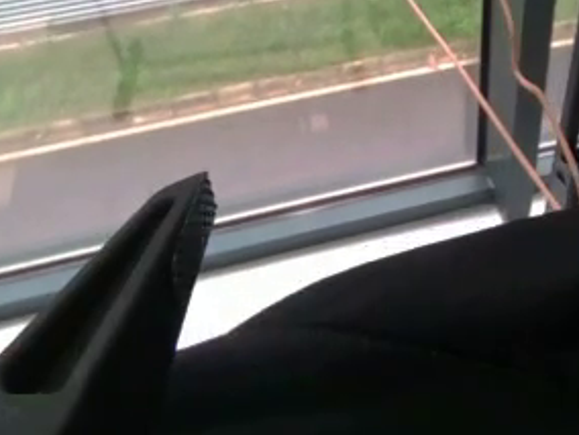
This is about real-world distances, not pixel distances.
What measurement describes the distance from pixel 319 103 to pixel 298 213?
291 mm

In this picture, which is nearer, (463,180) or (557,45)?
(557,45)

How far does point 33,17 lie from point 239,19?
34.8cm

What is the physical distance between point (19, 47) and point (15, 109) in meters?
0.13

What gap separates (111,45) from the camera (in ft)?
4.22

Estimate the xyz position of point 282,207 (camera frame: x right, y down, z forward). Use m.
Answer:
(-0.013, -0.024, 1.611)

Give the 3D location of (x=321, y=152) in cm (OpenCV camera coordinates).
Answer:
(7.4, -14.9, 152.7)

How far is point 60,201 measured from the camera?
151.1 centimetres

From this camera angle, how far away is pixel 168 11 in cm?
125.3

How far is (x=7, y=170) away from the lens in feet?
4.72

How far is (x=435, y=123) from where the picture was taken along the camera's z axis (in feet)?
5.01

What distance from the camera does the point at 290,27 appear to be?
130.7 cm

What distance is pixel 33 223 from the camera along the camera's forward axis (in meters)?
1.54

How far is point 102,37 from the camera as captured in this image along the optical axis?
1.27 metres

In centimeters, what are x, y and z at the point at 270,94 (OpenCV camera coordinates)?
(-3.7, -25.4, 140.7)

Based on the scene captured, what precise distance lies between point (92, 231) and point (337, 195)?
21.83 inches

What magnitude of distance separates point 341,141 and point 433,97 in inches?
9.15

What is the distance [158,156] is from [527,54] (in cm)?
78.8

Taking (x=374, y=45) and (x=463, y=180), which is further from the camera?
(x=463, y=180)

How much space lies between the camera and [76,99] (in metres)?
1.35
